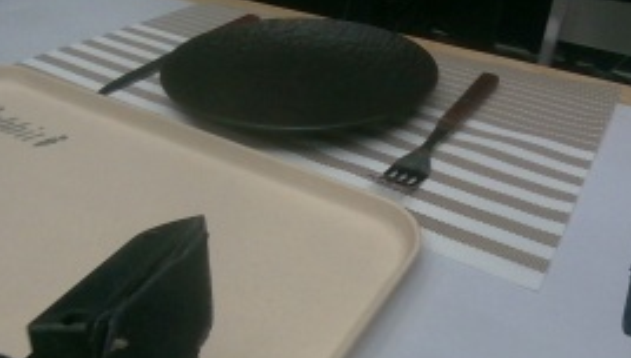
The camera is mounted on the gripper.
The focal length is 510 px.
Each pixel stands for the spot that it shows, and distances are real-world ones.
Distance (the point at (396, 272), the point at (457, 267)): 3.3 centimetres
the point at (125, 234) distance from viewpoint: 27.3 centimetres
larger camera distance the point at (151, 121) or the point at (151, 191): the point at (151, 121)
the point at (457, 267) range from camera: 24.8 centimetres
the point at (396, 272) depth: 24.2 centimetres
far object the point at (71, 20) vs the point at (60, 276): the point at (71, 20)
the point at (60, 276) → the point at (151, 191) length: 7.1 centimetres
